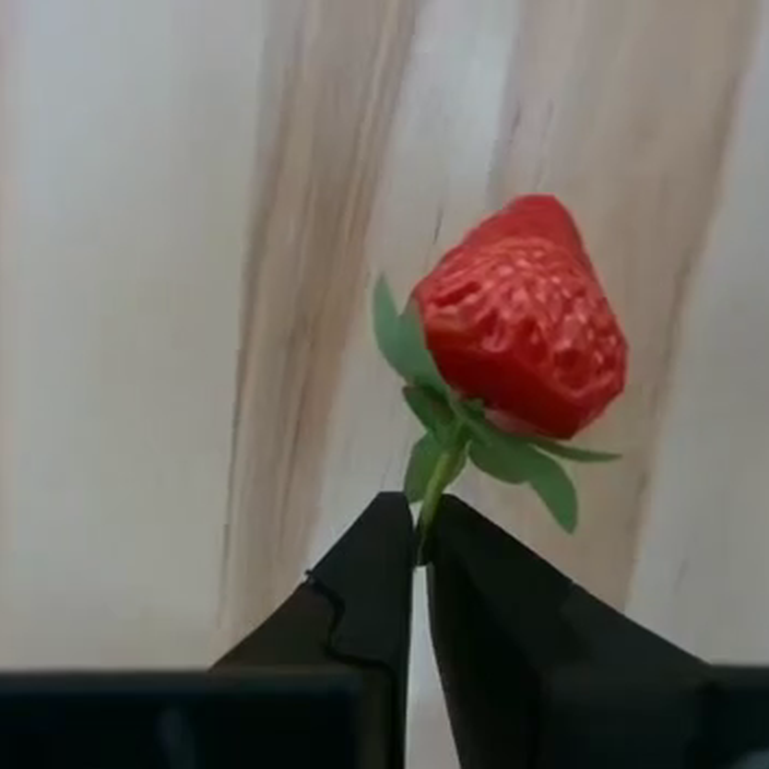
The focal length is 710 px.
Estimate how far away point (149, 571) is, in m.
0.151
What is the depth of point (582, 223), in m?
0.136
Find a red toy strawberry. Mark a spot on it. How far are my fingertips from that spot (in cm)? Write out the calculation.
Where the fingertips would meet: at (417, 524), depth ≈ 11.0 cm
Red toy strawberry: at (503, 346), depth ≈ 9.2 cm
Forward = object depth - fingertip depth = 9.2 - 11.0 = -1.8 cm
Right of the fingertips ≈ 1.0 cm
Down from the fingertips ≈ -2.6 cm
Total distance = sqrt(forward^2 + right^2 + down^2) = sqrt((-1.8)^2 + 1.0^2 + (-2.6)^2) = 3.3 cm
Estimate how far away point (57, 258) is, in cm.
13.4
